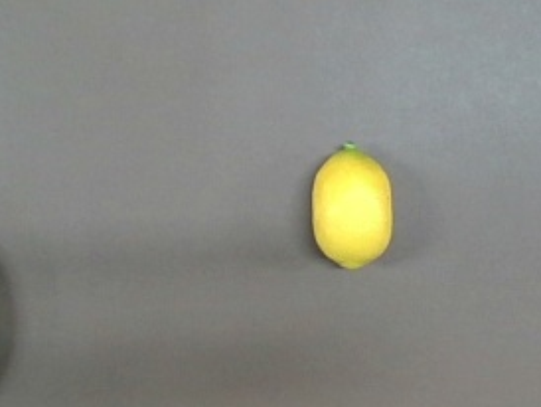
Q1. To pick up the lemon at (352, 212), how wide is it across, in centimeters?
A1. 5.6 centimeters

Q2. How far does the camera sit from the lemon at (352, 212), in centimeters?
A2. 54.8 centimeters

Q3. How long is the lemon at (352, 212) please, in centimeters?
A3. 9.2 centimeters

